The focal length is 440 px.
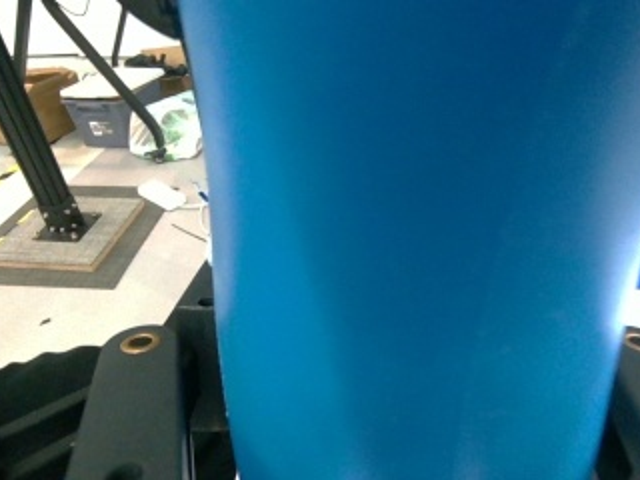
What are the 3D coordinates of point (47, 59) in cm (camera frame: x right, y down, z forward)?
(-199.7, -132.6, 316.0)

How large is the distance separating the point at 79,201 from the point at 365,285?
2.154 metres

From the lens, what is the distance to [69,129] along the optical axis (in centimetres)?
259.3

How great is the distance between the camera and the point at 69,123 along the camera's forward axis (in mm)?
2581

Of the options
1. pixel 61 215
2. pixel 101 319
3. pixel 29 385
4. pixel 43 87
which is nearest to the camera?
pixel 29 385

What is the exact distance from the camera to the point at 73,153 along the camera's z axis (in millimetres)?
2334

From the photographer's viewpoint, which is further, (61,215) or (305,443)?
(61,215)

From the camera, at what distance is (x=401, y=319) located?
4.7cm

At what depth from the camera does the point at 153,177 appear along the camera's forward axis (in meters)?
2.065

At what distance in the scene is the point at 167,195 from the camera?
1.919 metres

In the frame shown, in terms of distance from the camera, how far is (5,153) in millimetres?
2439

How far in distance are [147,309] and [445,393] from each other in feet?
4.715

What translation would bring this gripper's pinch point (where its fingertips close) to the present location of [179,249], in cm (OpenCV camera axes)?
(-53.0, 2.6, 149.6)

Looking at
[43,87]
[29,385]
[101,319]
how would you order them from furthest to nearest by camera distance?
1. [43,87]
2. [101,319]
3. [29,385]

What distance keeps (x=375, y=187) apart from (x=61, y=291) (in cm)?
165.9

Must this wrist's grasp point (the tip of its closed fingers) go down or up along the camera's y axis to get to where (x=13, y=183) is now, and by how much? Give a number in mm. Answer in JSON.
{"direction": "up", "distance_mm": 285}

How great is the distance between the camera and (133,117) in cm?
224.1

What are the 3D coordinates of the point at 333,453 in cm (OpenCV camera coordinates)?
(0.2, 2.8, 5.7)

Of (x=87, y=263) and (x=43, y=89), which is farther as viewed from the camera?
(x=43, y=89)

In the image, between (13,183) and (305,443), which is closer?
(305,443)

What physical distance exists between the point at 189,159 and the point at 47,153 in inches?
29.49

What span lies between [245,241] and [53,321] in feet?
5.060

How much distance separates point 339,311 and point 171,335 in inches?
1.62

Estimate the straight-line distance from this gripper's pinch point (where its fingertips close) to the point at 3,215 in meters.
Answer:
2.228

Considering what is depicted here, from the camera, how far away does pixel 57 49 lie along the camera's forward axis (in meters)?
3.253

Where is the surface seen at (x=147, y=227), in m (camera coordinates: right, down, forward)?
(-0.686, -0.052, 1.726)

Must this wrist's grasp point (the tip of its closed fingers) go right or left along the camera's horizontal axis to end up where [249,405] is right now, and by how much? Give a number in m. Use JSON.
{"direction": "left", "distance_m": 0.019}
